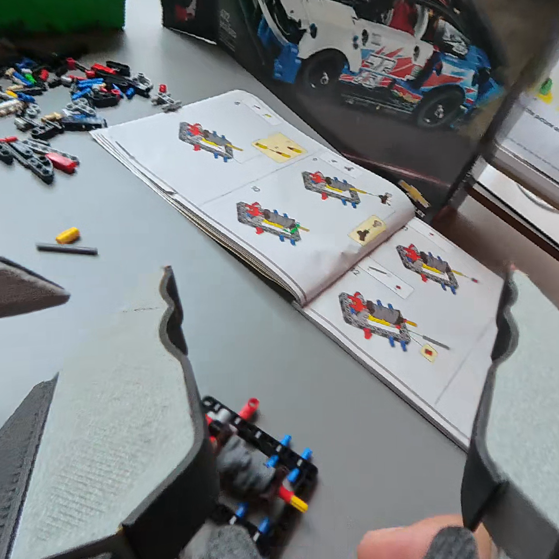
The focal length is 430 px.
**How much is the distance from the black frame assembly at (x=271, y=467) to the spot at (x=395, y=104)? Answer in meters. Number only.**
0.359

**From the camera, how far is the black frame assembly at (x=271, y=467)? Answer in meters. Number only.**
0.243

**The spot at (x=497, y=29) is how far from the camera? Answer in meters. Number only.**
0.330

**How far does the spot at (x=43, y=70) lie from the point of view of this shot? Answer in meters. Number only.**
0.485

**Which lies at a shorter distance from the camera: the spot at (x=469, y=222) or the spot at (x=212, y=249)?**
spot at (x=212, y=249)

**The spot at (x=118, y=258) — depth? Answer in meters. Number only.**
0.357

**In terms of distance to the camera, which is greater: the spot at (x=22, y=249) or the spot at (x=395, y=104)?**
spot at (x=395, y=104)

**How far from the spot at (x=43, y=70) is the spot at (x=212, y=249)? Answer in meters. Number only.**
0.273

